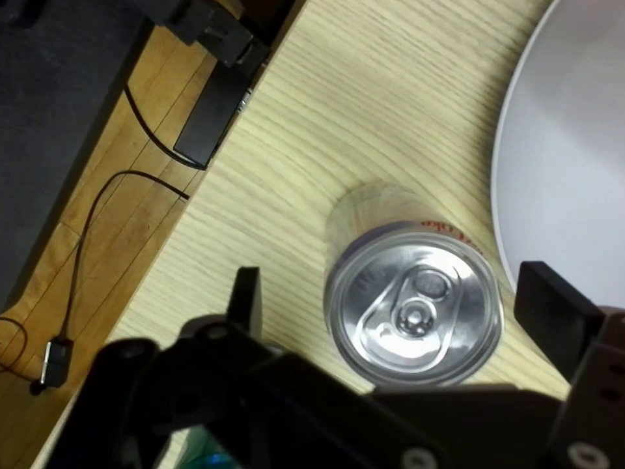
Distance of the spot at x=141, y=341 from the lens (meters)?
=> 0.111
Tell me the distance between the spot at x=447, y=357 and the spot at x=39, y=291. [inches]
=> 44.9
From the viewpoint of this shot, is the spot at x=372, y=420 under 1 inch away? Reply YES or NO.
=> NO
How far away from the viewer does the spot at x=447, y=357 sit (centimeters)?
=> 15.4
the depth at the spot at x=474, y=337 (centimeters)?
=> 15.2
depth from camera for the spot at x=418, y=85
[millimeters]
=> 235
